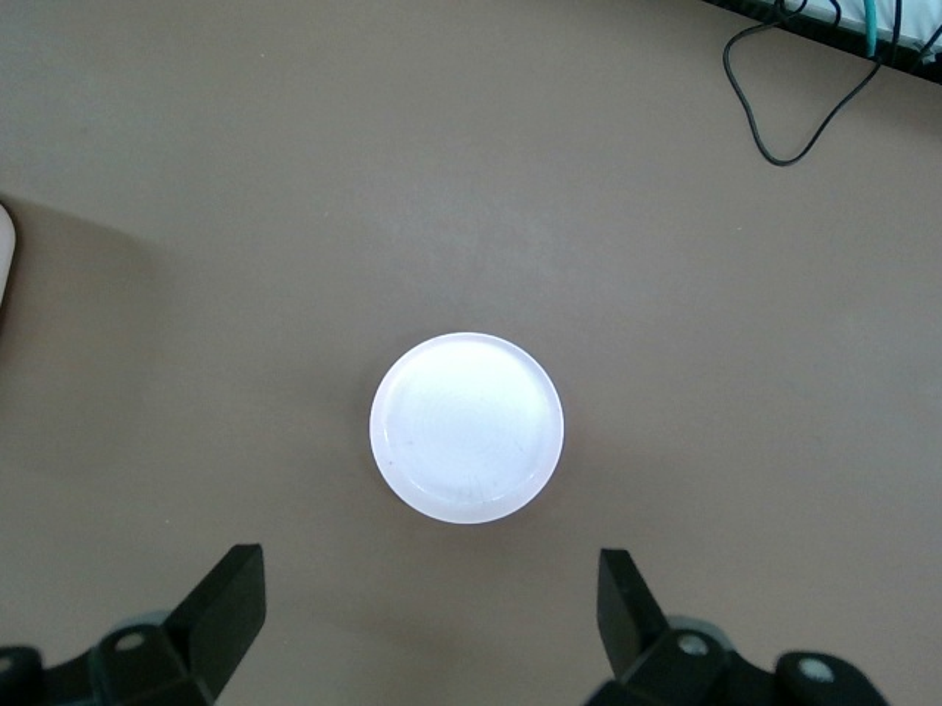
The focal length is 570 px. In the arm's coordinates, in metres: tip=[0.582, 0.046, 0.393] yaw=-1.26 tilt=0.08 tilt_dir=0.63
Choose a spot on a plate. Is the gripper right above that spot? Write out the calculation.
Plate: pixel (465, 418)
Going straight down, the gripper lands at: (469, 398)
Offset right in the image ≈ -0.004 m
Offset up in the image ≈ -0.020 m
Image right, in the arm's axes = (cos(yaw), sin(yaw)) = (cos(-1.26), sin(-1.26)) = (0.306, -0.952)
Image up, in the arm's axes = (-sin(yaw), cos(yaw)) = (0.952, 0.306)
Move = offset right × image right + offset up × image up = -0.004 × (0.306, -0.952) + (-0.020) × (0.952, 0.306) = (-0.020, -0.002) m
Target = tip + move = (0.582, 0.046) + (-0.020, -0.002) = (0.562, 0.044) m
Distance to move = √((-0.020)² + (-0.002)²) = 0.02010 m
Lined up (within 0.02 m)? 0.02010 ≥ 0.02, so no
